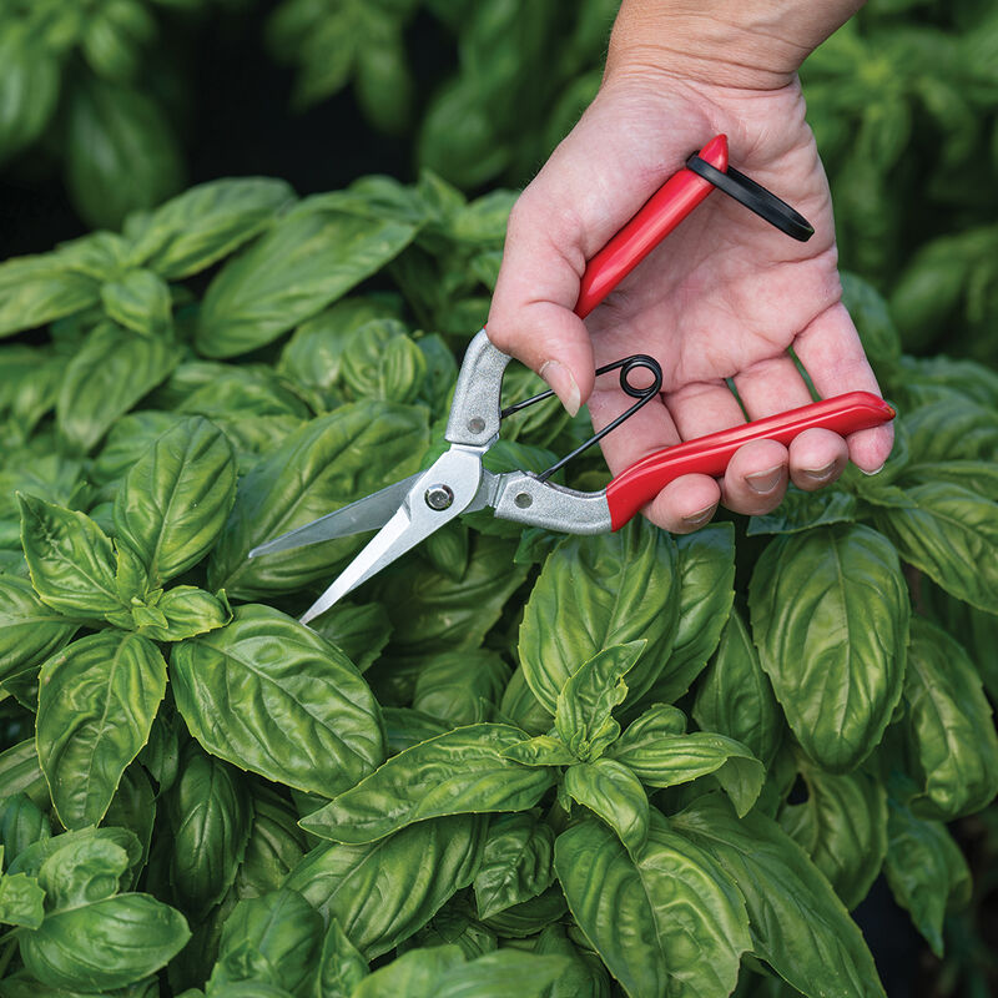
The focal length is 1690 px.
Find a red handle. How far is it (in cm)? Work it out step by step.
Position in the image: (729, 442)
Edges: (606, 494), (881, 399)
Size in the image = √((881 - 606)² + (494 - 399)²) = 291 px
Physical size ≈ 8.4 cm
Depth = focal length × physical size / size in the image = 1690 × 8.4 / 291 = 48.8 cm
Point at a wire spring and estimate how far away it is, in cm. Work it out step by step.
Position in the image: (621, 418)
Edges: (537, 477), (661, 367)
Size in the image = √((661 - 537)² + (477 - 367)²) = 166 px
Physical size ≈ 5.1 cm
Depth = focal length × physical size / size in the image = 1690 × 5.1 / 166 = 51.9 cm
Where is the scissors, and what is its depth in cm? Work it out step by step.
Position in the image: (534, 489)
Edges: (305, 614), (809, 235)
Size in the image = √((809 - 305)² + (614 - 235)²) = 631 px
Physical size ≈ 18.5 cm
Depth = focal length × physical size / size in the image = 1690 × 18.5 / 631 = 49.5 cm
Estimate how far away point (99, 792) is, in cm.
44.4
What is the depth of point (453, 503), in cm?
49.6
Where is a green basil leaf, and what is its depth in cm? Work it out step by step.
Position in the image: (433, 786)
Edges: (301, 823), (545, 769)
Size in the image = √((545 - 301)² + (823 - 769)²) = 250 px
Physical size ≈ 6.7 cm
Depth = focal length × physical size / size in the image = 1690 × 6.7 / 250 = 45.3 cm
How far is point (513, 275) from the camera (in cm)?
49.7
